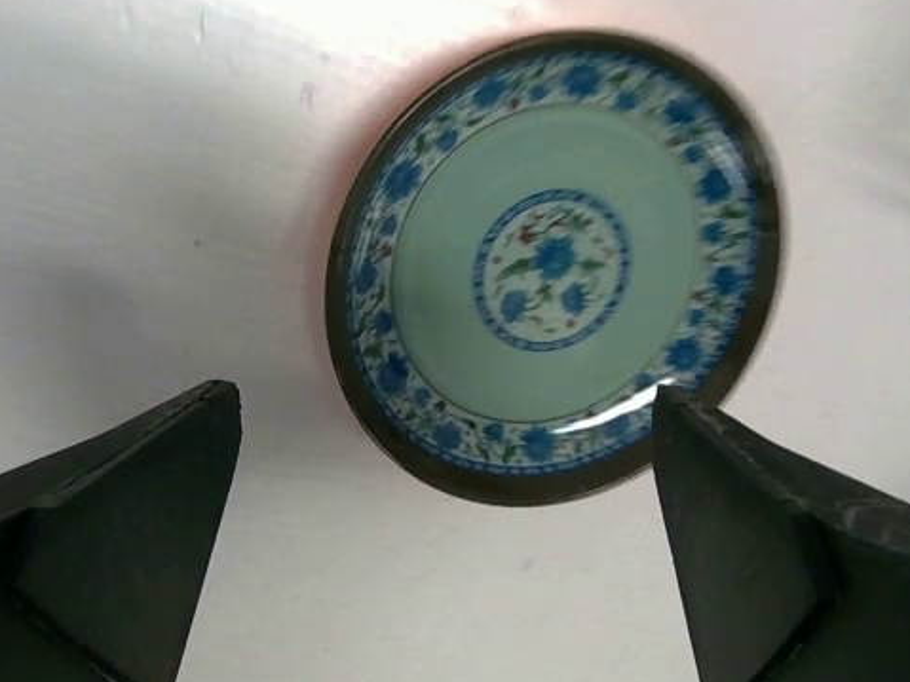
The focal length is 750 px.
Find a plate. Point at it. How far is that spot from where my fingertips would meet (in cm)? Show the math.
Where the fingertips would meet: pixel (441, 401), depth ≈ 14.9 cm
Plate: pixel (555, 244), depth ≈ 23.4 cm
Ahead = object depth - fingertip depth = 23.4 - 14.9 = 8.5 cm
Right of the fingertips ≈ 3.3 cm
Down from the fingertips ≈ -4.0 cm
Straight-line distance = √(ahead² + right² + down²) = √(8.5² + 3.3² + (-4.0)²) = 10.0 cm
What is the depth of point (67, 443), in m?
0.223
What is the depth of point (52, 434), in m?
0.221
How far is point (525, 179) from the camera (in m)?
0.223
